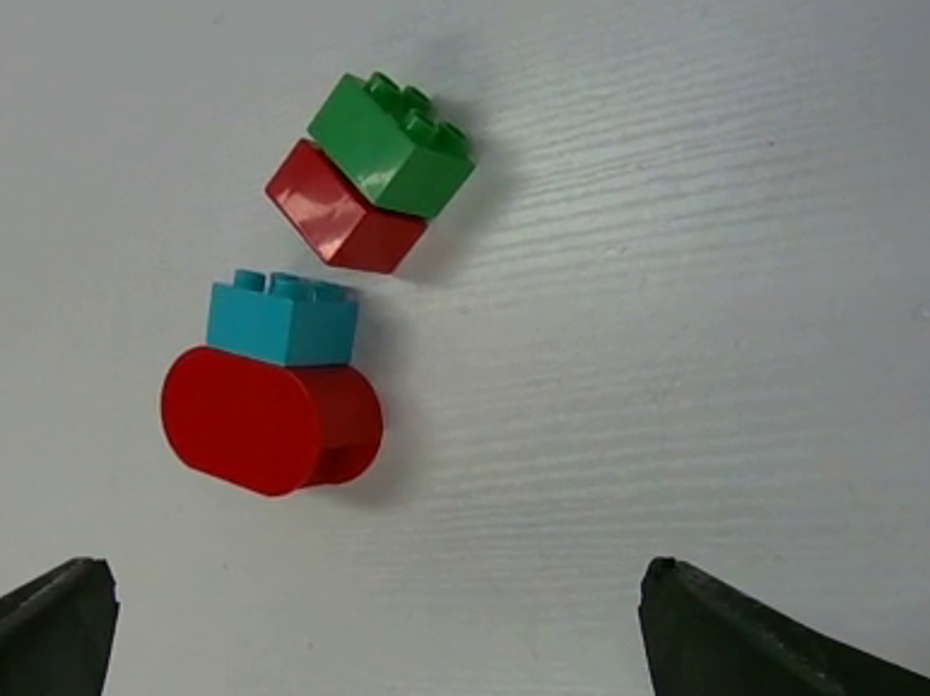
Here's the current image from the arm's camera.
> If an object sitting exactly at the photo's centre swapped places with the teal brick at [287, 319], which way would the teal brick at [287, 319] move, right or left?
Right.
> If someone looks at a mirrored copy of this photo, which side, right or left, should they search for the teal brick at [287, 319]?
Right.
